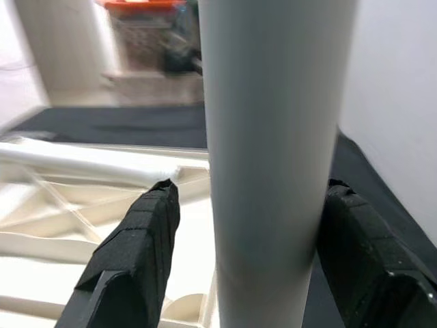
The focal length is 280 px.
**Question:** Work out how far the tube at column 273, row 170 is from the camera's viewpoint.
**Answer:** around 6.6 centimeters

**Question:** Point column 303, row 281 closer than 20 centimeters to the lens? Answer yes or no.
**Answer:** yes

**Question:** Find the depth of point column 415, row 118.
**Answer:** around 41.2 centimeters

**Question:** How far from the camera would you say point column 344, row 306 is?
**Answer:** around 7.1 centimeters

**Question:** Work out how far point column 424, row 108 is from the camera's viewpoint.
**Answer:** around 39.5 centimeters

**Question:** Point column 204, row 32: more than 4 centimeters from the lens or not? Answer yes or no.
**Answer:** yes

